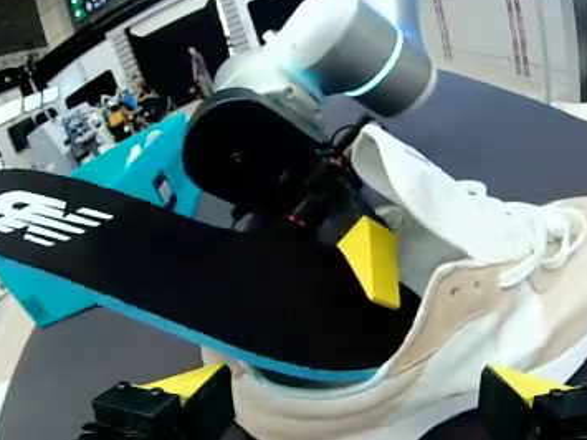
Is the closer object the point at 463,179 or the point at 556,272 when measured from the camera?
the point at 556,272

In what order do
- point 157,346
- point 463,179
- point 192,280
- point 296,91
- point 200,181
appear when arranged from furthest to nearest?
point 463,179 > point 157,346 > point 296,91 > point 200,181 > point 192,280

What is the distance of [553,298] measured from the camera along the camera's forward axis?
0.441ft

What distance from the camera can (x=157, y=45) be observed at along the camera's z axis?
255.04 inches

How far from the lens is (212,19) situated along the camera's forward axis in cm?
639.9

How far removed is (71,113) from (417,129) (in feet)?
26.083

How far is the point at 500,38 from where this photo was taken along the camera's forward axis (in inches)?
123.40

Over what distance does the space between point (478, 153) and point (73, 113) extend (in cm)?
807.1

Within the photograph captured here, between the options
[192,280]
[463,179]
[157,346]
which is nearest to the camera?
[192,280]

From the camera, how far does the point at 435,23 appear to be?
4353 mm

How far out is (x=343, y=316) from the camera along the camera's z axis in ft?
0.443

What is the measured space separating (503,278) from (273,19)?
7.454 meters

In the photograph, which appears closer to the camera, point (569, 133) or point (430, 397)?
point (430, 397)

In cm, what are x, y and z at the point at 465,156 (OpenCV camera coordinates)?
(22.3, -8.7, 41.6)

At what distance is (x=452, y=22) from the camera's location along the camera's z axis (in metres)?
3.935

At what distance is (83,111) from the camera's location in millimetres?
6353

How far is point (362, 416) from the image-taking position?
5.15 inches

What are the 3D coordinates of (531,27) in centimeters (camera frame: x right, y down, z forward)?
(226.8, -202.0, 252.2)

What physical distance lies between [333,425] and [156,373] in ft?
0.721

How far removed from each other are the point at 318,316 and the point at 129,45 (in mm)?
8316

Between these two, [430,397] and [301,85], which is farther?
[301,85]

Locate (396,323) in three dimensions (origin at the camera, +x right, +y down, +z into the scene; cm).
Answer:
(4.5, 4.7, 14.8)

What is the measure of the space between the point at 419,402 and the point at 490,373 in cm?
5.8
